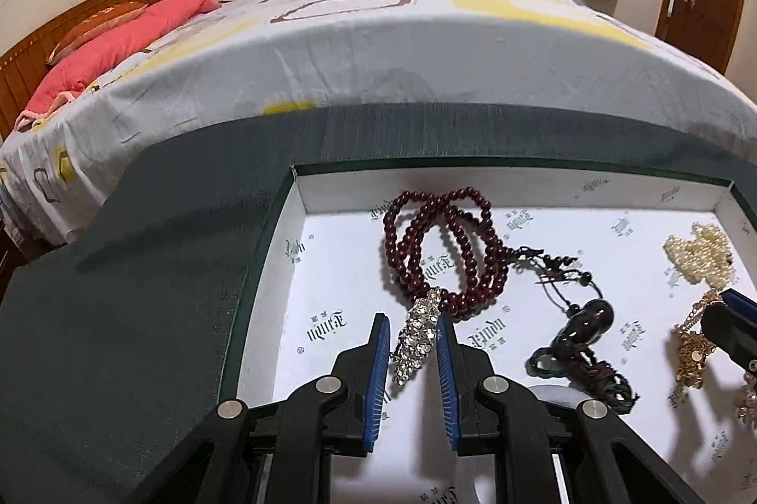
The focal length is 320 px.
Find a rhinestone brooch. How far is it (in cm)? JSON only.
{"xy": [417, 342], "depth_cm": 12.4}
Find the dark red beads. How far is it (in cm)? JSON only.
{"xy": [439, 241], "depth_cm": 16.8}
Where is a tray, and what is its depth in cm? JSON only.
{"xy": [266, 241], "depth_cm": 13.4}
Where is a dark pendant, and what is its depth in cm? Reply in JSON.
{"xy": [582, 326], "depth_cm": 12.2}
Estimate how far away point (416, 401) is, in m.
0.117
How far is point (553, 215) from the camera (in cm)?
17.9
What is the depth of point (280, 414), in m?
0.065
